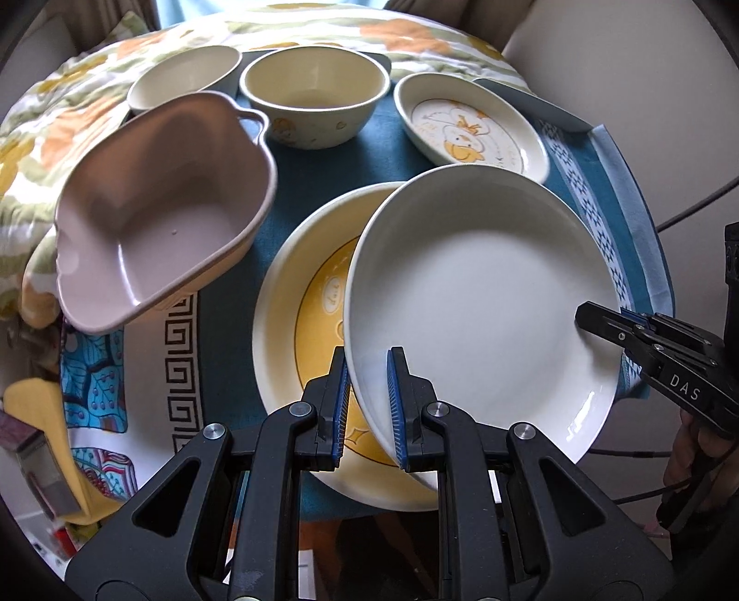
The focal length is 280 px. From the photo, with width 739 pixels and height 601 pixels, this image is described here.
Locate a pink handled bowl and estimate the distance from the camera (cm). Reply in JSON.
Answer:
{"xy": [162, 213], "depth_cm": 15.9}

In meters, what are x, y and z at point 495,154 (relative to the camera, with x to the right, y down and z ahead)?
(0.127, -0.132, 0.244)

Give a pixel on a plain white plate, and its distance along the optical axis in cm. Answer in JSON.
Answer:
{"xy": [481, 301], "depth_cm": 14.1}

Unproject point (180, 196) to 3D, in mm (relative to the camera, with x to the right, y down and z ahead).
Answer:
(-136, -65, 165)

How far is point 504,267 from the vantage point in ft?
0.486

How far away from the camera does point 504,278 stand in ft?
0.480

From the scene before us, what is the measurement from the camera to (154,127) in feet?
0.424

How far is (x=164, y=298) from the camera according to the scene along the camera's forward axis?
9.6 centimetres

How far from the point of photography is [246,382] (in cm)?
14.1

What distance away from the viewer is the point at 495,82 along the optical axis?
253mm

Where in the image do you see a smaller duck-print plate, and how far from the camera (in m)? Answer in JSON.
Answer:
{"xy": [471, 130], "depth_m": 0.249}

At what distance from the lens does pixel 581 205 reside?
26.2 cm

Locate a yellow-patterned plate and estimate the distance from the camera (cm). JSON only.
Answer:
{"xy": [305, 305], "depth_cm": 15.8}

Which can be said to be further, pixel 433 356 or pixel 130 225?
pixel 130 225

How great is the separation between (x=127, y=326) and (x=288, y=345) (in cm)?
11.6

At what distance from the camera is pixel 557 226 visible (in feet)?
0.489

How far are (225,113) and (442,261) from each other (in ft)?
0.524

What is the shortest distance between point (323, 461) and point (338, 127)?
0.184 m

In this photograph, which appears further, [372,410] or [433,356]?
[433,356]

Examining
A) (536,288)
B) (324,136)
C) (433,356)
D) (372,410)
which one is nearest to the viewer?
(372,410)

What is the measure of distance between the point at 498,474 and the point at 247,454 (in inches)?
2.75
